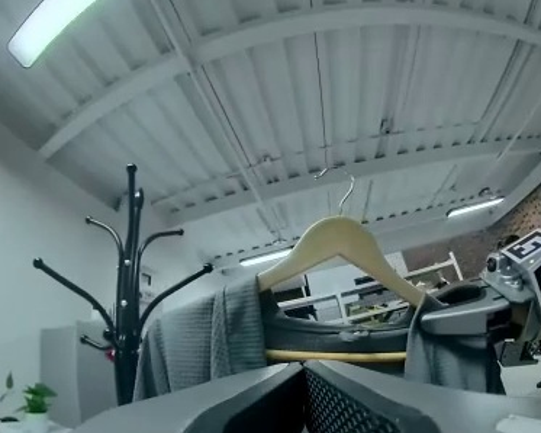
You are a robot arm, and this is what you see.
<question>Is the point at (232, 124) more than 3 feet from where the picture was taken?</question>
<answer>Yes</answer>
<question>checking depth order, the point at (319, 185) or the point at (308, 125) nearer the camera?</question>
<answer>The point at (308, 125) is closer.</answer>
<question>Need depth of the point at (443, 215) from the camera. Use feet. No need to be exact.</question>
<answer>The point at (443, 215) sits about 10 feet away.</answer>
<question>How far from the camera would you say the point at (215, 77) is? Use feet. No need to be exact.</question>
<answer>The point at (215, 77) sits about 5 feet away.</answer>
